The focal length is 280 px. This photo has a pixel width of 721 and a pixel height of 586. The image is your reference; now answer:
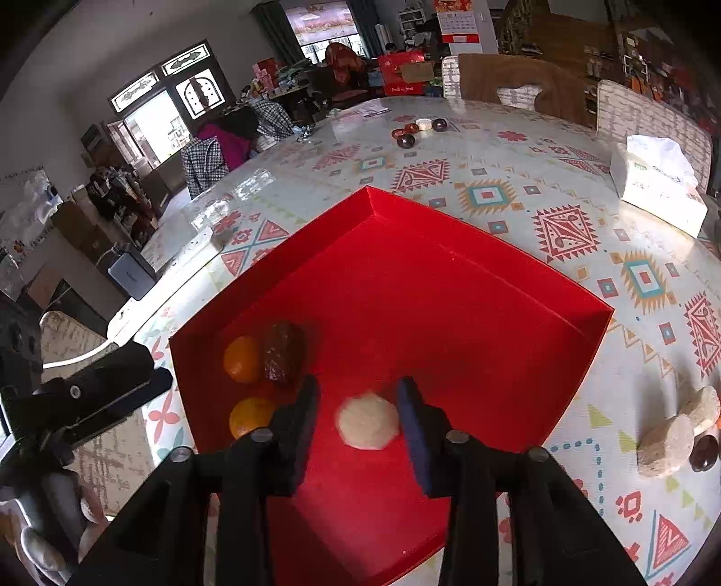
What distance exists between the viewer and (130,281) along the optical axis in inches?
10.38

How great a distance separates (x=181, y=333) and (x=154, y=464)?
127mm

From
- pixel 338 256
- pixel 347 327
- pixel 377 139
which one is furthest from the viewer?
pixel 377 139

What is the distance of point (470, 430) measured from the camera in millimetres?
131

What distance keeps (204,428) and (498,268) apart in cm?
23.2

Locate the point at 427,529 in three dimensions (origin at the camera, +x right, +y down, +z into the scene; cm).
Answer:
(3.6, 11.2, 10.5)

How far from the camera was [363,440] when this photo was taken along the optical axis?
125 millimetres

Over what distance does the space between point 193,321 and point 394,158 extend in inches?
13.04

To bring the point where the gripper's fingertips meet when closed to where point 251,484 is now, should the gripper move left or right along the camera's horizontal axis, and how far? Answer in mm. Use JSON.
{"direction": "left", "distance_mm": 28}

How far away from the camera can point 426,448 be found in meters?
0.074

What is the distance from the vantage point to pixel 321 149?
46.2cm

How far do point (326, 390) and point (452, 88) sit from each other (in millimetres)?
966

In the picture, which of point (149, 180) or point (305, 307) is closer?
point (305, 307)

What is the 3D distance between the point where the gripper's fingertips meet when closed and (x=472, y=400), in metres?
0.067

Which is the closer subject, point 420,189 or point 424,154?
point 420,189

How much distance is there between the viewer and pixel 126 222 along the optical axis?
2163 mm

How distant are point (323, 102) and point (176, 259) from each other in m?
3.341

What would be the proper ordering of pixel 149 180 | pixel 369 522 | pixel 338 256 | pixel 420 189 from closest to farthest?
pixel 369 522, pixel 338 256, pixel 420 189, pixel 149 180

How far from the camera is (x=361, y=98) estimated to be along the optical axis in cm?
253.3

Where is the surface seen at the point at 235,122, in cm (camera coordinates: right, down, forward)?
(-45.5, -71.0, 79.3)

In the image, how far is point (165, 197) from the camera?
3361 mm

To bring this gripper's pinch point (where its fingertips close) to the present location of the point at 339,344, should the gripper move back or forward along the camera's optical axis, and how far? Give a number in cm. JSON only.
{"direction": "forward", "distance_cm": 6.0}

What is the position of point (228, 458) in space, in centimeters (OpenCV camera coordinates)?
(-3.6, 4.1, 6.4)

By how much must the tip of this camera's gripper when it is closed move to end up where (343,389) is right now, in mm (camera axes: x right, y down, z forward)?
(-9, 12, 40)

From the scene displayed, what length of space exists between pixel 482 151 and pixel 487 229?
0.186 meters

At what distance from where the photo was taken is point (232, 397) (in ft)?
0.612
